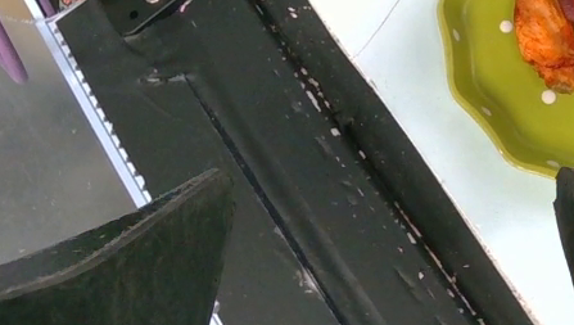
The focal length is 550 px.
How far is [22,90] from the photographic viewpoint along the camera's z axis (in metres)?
0.408

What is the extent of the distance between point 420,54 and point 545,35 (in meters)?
0.078

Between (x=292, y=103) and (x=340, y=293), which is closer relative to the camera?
(x=340, y=293)

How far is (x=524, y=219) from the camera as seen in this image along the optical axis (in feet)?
0.953

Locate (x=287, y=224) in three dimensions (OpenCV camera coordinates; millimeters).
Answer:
(2, 35, 333)

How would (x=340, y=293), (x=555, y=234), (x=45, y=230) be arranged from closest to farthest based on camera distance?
(x=555, y=234), (x=340, y=293), (x=45, y=230)

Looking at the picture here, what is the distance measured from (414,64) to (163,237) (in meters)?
0.242

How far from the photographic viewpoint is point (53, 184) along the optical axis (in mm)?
389

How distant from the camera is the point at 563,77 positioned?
258 mm

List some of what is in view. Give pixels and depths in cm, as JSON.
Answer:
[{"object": "base rail", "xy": [284, 103], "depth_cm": 34.3}]

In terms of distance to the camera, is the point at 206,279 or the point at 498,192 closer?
the point at 206,279

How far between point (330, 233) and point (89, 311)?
242 mm

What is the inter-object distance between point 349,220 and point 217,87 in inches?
4.67

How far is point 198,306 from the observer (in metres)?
0.133

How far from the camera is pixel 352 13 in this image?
1.110 ft

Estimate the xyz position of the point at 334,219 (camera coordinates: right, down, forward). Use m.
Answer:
(0.029, 0.032, 0.324)

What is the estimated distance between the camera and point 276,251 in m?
0.331

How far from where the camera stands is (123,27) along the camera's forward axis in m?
0.381
